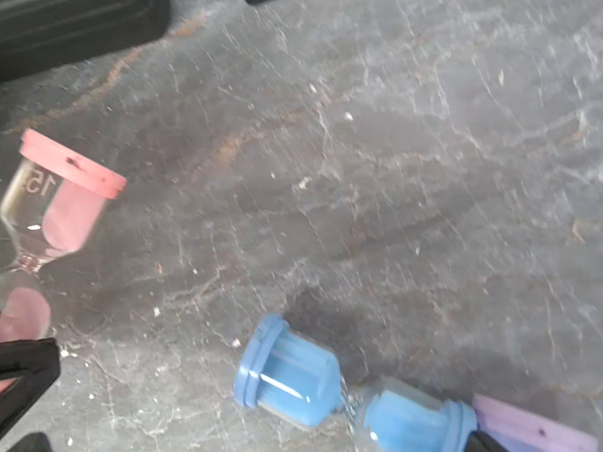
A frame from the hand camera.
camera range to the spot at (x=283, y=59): 27.8 centimetres
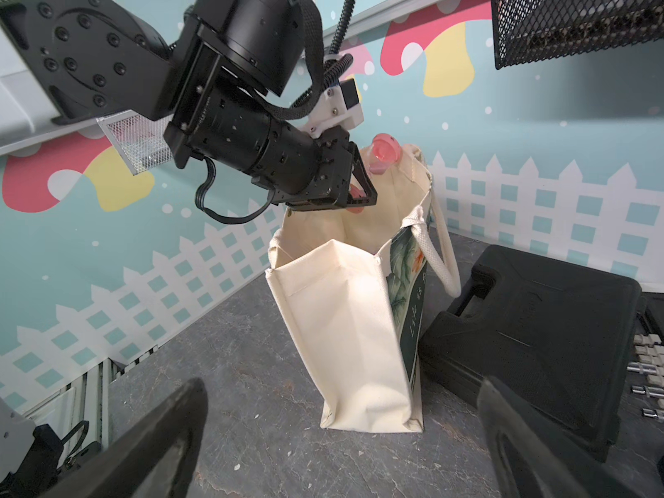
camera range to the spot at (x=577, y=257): 47.9 centimetres
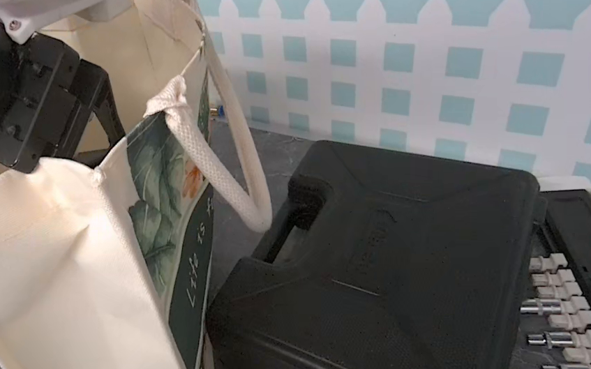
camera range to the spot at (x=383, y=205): 43.1 centimetres
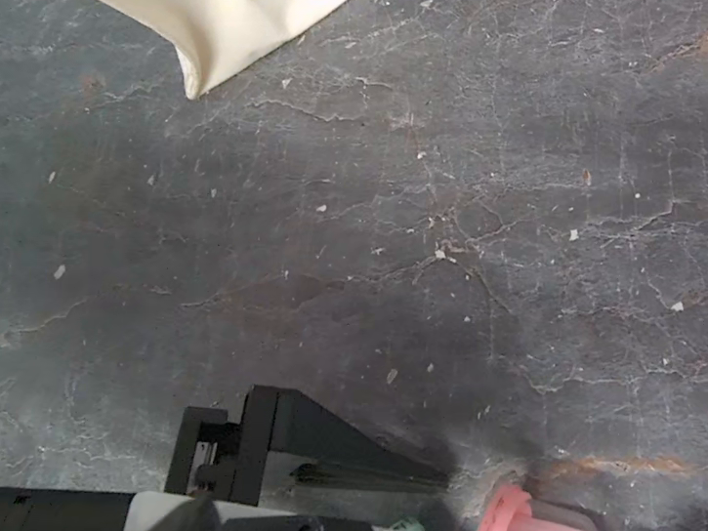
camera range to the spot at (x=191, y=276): 38.7 centimetres
